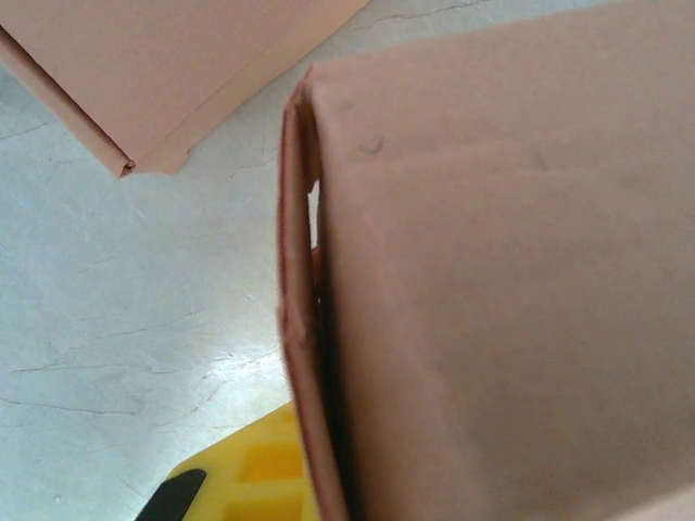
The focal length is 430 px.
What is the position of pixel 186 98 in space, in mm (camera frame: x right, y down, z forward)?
(-46, -49, 126)

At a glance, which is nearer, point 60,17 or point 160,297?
point 60,17

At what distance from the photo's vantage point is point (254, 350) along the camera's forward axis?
0.200m

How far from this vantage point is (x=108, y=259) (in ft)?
0.588

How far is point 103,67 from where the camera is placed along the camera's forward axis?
0.121m

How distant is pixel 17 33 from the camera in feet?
0.380

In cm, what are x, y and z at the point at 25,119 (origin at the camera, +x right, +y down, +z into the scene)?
(-12.0, -5.4, 16.0)

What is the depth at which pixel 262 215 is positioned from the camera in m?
0.182

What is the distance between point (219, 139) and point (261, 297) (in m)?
0.070

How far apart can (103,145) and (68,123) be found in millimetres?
11

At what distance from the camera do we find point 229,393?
20.5 cm

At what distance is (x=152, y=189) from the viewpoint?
0.173 m

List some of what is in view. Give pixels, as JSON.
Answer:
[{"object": "paper box", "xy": [500, 282]}]

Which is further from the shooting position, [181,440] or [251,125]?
[181,440]

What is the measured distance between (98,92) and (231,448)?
109 millimetres

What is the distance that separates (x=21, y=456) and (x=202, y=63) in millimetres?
204

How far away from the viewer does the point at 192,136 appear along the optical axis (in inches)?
6.10

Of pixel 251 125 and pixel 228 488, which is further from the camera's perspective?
pixel 251 125
